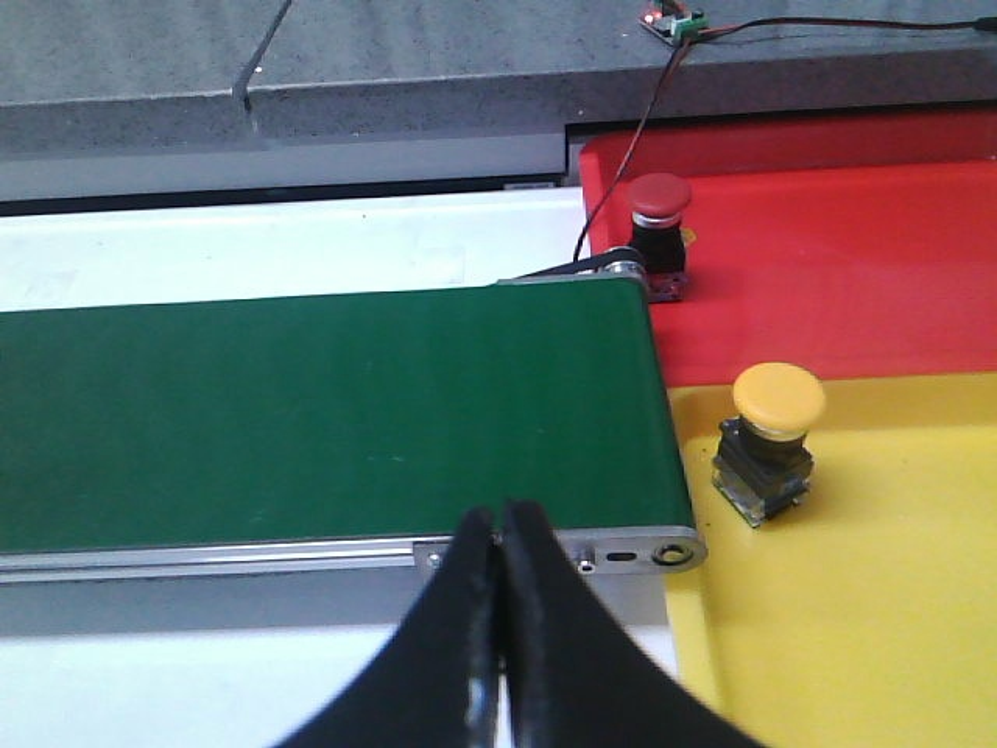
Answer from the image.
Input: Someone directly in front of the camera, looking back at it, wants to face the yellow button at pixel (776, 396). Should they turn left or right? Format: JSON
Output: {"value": "left"}
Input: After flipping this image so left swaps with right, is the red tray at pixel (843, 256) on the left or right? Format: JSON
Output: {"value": "left"}
